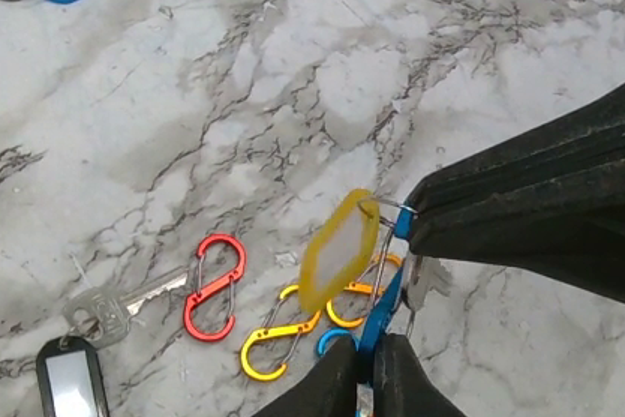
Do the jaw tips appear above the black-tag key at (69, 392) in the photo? Yes.
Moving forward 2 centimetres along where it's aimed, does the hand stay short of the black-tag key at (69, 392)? Yes.
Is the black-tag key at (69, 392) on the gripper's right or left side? left
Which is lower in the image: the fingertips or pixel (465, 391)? Pixel (465, 391).
